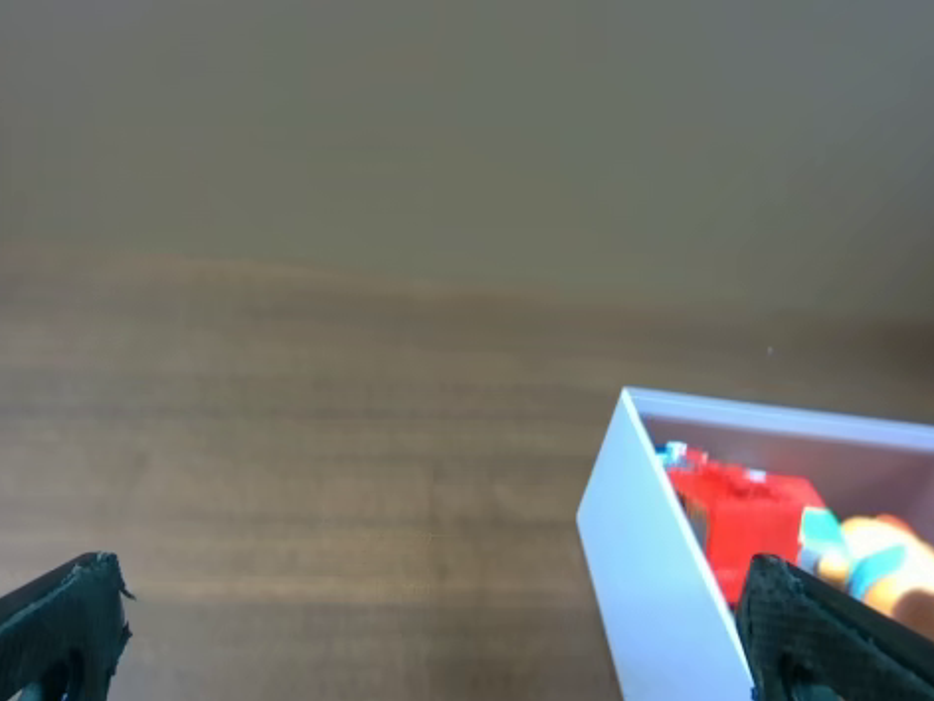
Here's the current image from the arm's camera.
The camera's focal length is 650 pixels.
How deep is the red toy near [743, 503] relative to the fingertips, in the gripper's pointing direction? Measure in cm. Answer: Approx. 14.1 cm
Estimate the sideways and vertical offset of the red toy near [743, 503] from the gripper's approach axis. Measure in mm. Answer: Right 128 mm, then down 98 mm
